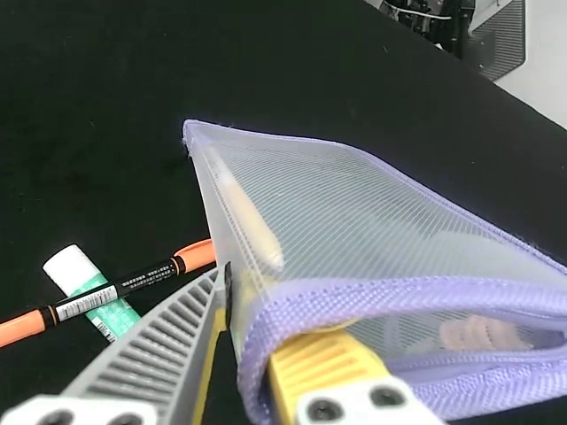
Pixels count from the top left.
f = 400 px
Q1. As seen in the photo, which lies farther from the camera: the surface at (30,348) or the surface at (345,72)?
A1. Probably the surface at (345,72).

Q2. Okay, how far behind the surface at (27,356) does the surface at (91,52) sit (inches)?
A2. About 2.4 inches.

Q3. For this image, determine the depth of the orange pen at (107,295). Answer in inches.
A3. The camera is 8.5 inches from the orange pen at (107,295).

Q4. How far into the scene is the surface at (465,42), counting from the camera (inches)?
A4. It's 61.9 inches away.

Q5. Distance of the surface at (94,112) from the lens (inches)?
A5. That's 10.6 inches.

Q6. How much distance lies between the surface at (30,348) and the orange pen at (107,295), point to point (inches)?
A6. The distance is about 2.1 inches.

